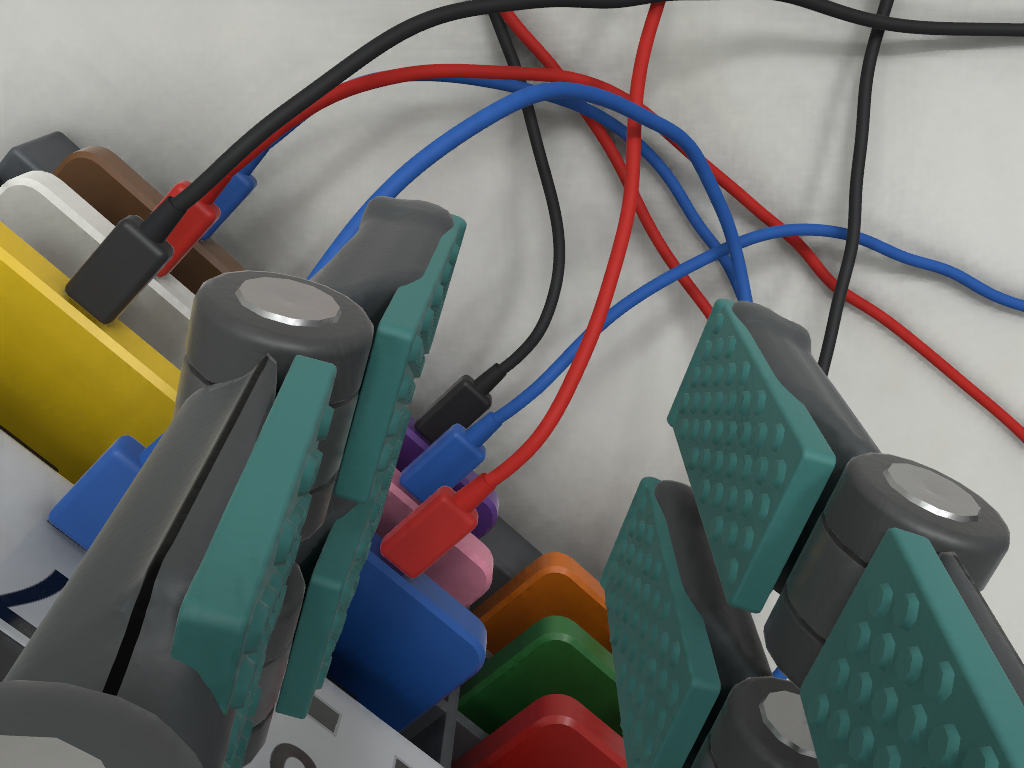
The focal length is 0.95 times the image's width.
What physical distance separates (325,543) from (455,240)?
0.04 metres

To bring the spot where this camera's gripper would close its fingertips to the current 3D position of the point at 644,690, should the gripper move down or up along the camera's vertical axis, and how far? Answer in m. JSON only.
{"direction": "down", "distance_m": 0.027}

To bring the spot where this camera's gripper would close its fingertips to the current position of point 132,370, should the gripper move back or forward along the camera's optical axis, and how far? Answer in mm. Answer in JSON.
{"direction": "forward", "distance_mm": 89}

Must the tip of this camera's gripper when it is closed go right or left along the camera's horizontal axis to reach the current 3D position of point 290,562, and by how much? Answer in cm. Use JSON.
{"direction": "left", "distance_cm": 2.0}

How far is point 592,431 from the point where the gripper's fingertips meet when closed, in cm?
21.5

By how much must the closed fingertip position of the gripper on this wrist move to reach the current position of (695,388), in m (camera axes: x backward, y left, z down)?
(-0.007, -0.022, -0.011)

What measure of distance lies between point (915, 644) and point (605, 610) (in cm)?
25.4

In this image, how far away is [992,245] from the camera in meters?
0.31

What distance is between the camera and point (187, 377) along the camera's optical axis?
85 millimetres

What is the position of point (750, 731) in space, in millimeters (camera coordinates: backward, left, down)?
(-101, -25, 36)

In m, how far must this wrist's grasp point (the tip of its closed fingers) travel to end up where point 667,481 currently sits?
0.03

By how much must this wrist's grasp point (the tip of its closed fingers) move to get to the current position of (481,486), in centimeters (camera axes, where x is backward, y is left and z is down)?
(-10.3, 1.1, 1.3)

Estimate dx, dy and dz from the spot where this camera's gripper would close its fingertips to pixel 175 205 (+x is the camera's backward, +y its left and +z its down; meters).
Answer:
(-0.078, 0.075, -0.049)

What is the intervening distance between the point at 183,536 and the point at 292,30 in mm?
266

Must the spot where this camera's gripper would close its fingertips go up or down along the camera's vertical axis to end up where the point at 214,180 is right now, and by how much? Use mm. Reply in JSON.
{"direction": "up", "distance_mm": 54}

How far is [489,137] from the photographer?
0.991 feet

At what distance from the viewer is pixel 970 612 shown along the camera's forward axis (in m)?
0.08

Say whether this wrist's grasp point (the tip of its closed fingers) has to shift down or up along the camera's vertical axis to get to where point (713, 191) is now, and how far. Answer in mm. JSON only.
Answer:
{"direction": "up", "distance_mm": 63}

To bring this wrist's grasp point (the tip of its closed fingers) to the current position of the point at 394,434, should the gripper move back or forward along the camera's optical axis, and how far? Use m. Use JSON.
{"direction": "back", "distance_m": 0.031}

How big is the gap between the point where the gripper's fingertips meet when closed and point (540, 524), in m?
0.23
